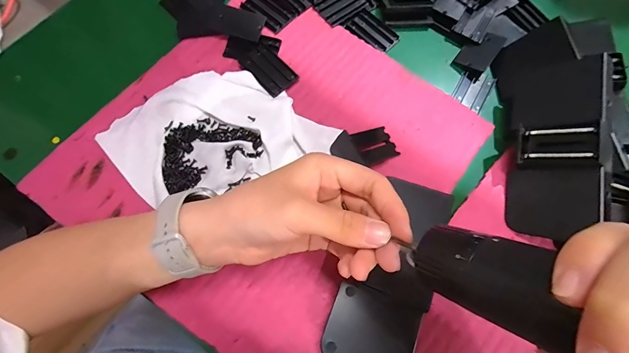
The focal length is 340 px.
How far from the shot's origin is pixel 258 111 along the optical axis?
0.334 metres

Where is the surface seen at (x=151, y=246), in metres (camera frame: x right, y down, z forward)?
(-0.108, 0.046, 0.228)

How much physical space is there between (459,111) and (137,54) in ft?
1.527

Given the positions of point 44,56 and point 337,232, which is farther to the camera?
point 44,56

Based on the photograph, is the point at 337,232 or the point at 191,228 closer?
the point at 337,232

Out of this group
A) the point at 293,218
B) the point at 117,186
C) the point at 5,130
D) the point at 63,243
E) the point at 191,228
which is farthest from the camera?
the point at 5,130

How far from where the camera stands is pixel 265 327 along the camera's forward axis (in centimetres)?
28.3

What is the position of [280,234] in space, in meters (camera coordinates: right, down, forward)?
(-0.020, 0.034, 0.203)

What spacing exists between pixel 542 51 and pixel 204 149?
0.348 m

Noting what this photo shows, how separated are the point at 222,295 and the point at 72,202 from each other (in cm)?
16.2

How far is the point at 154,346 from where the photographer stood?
45.4 cm

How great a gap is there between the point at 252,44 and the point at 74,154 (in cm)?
19.8

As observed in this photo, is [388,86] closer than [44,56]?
Yes

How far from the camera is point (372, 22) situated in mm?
384

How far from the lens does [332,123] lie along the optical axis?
338 mm

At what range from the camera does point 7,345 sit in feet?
0.812

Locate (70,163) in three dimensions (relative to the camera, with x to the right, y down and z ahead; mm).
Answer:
(-223, -12, 314)

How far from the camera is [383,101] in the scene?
0.352 metres

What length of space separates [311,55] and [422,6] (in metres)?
0.141

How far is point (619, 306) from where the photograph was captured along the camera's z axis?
86mm

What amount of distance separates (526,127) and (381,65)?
155mm

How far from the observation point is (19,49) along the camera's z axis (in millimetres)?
365

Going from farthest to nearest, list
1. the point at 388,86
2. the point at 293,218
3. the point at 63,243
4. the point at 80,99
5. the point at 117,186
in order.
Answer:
the point at 80,99
the point at 388,86
the point at 117,186
the point at 63,243
the point at 293,218
